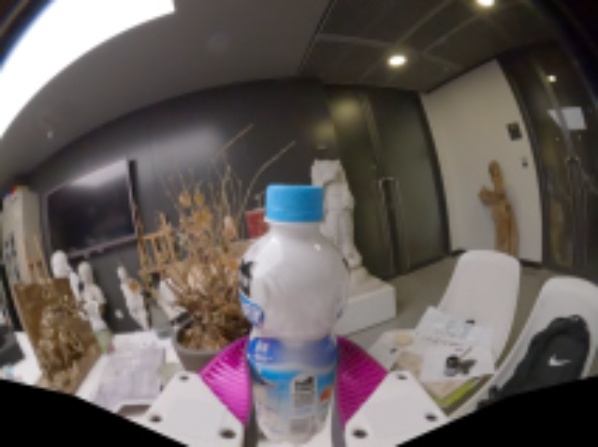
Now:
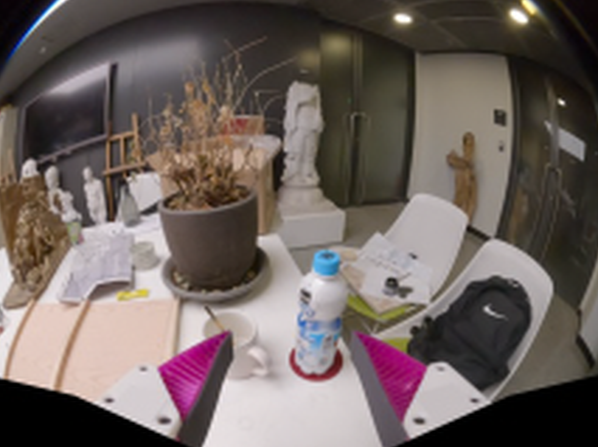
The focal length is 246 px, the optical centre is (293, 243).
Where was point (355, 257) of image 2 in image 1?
[410, 339]
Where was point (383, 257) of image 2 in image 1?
[439, 331]
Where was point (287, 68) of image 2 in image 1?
[303, 148]
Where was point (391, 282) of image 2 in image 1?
[452, 361]
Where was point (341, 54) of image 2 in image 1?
[353, 119]
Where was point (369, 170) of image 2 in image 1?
[408, 233]
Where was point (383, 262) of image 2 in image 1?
[440, 338]
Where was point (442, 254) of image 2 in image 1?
[500, 311]
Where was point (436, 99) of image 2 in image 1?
[453, 138]
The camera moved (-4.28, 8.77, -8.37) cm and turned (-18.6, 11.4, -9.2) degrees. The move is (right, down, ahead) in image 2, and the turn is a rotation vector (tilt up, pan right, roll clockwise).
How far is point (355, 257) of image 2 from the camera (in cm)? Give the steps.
In image 1: (410, 339)
Lens distortion: too large to triangulate
Depth by eye ≈ 122.6 cm
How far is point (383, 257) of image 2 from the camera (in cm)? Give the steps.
In image 1: (439, 331)
Lens distortion: too large to triangulate
Depth by eye ≈ 120.7 cm
